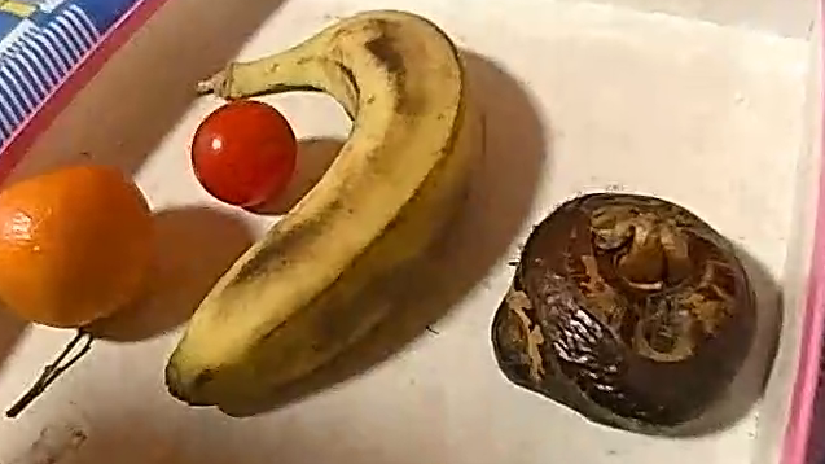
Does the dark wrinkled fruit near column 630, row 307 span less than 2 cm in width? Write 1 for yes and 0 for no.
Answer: 0
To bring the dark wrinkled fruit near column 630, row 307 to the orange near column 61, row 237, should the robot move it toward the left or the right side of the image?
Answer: left
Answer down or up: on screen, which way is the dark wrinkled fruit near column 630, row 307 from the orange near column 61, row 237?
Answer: down
